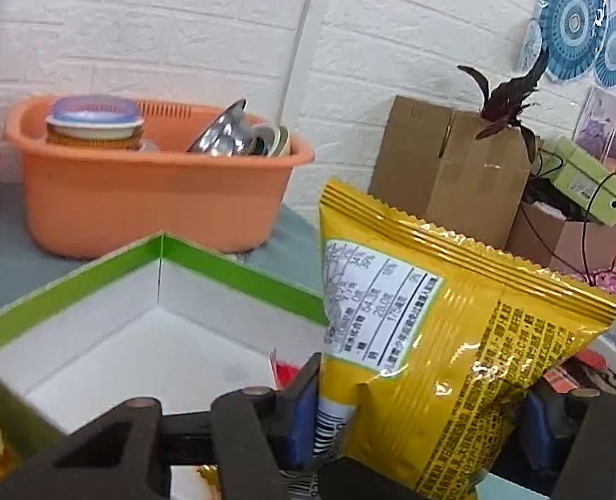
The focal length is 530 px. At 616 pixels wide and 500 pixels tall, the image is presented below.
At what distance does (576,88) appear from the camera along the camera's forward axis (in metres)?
1.121

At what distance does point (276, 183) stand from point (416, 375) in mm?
443

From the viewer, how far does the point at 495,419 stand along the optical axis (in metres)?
0.113

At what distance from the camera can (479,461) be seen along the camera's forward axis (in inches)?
4.50

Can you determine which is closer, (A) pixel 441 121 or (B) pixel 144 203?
(B) pixel 144 203

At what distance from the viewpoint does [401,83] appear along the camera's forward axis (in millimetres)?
870

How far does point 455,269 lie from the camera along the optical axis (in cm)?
12.4

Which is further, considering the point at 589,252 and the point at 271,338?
the point at 589,252

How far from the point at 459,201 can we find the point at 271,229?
0.389 metres

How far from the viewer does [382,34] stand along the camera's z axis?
80.6cm

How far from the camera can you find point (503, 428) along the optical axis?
0.114 m

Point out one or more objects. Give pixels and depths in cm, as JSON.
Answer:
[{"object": "upright yellow snack bag", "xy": [450, 327], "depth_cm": 11.9}, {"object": "green-edged white box", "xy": [153, 320], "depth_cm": 42.1}]

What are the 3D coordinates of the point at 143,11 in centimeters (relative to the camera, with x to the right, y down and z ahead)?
(-22.7, -30.3, 61.6)

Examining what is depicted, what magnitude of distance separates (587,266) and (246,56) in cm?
75.5

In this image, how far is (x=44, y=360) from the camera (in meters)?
0.321

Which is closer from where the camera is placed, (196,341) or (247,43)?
(196,341)

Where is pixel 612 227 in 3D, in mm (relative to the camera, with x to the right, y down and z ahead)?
(641, -48, 981)
